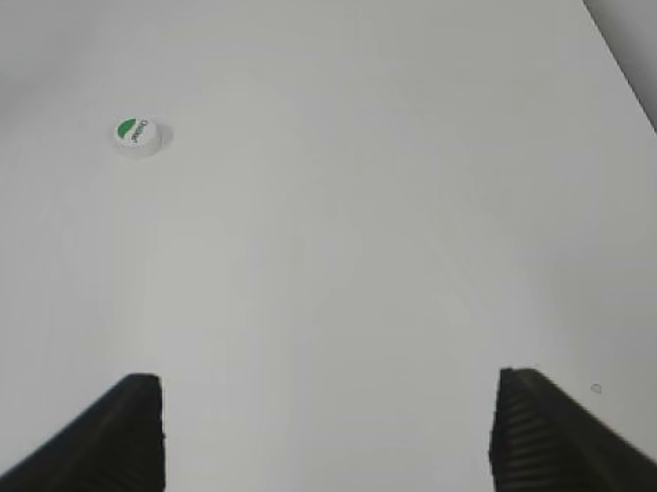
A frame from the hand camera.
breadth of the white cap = 2.9 cm
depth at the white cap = 43.0 cm
